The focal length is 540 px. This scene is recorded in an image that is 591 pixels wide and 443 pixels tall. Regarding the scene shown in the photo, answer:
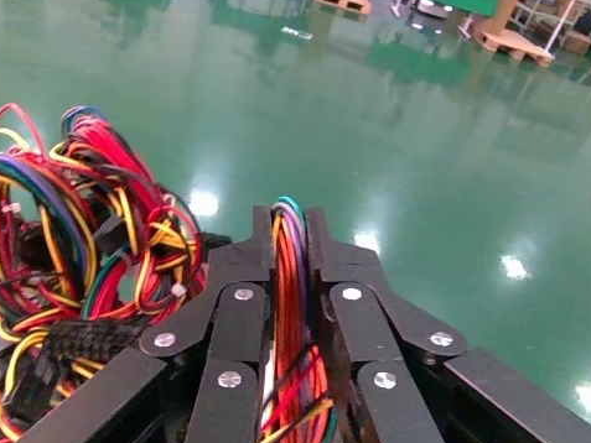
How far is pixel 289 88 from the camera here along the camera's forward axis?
2857 mm

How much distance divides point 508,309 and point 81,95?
185.0cm

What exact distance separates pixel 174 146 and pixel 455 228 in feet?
3.879

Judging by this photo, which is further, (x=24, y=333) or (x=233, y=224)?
(x=233, y=224)

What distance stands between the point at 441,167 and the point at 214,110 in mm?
1113

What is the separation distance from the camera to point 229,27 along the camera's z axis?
10.837 ft

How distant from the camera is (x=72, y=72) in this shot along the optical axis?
2.316 m

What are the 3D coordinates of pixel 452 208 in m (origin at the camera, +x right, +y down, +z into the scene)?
(0.667, -0.057, 2.375)

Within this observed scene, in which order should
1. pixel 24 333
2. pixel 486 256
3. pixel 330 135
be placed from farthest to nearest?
pixel 330 135 → pixel 486 256 → pixel 24 333

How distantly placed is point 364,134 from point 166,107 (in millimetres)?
968

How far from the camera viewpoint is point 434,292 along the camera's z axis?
1898 mm

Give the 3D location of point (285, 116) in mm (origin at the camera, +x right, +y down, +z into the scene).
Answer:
(-53, -502, 2592)

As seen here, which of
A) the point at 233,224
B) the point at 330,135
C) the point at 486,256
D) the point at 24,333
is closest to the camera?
the point at 24,333

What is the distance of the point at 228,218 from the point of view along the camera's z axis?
1.851 metres

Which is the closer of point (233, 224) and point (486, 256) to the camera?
point (233, 224)

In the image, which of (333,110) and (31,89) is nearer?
(31,89)

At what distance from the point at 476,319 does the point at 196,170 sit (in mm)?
1120

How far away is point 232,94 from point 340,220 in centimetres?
94.9

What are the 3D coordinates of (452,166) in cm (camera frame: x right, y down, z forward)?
(75.9, -27.0, 270.1)

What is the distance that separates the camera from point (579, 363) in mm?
1828

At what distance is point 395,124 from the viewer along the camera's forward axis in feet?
9.484

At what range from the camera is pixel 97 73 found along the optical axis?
2.384 metres

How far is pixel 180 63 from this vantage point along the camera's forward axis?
2712 millimetres
